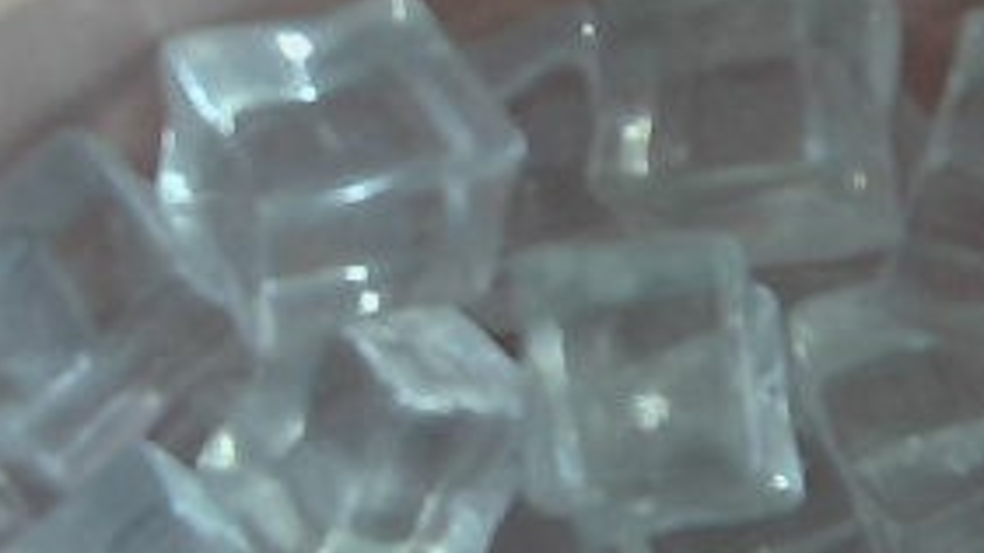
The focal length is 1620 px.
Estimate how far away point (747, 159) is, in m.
0.14
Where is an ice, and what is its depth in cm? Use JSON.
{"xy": [376, 106], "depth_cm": 13.9}
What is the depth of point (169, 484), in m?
0.14
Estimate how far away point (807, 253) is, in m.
0.15
